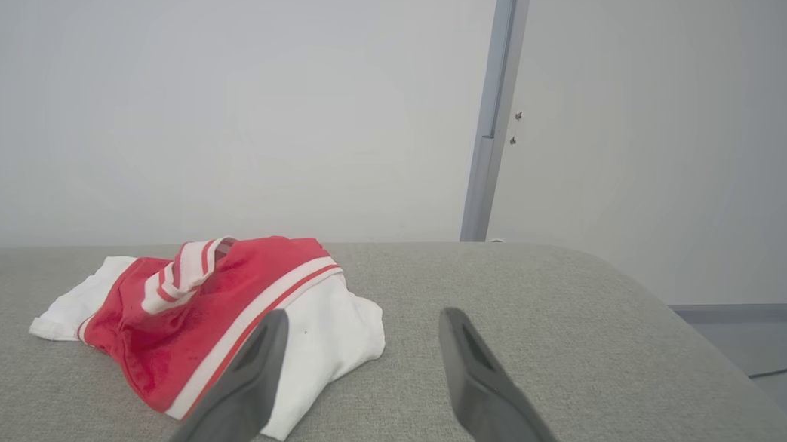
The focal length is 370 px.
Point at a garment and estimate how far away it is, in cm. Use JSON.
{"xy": [169, 313], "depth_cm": 22.8}
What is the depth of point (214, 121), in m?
0.549
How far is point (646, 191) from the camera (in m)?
0.655
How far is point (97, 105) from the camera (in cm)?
52.6
